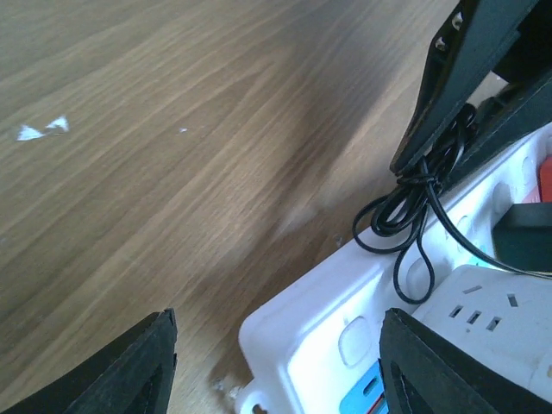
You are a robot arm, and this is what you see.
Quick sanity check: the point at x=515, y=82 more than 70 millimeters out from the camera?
Yes
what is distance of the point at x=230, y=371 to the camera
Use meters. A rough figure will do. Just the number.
0.14
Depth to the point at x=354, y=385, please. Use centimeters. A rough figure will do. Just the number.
12
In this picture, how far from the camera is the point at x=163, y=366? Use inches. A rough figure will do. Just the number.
3
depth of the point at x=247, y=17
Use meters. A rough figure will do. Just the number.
0.16
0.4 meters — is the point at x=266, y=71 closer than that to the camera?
Yes
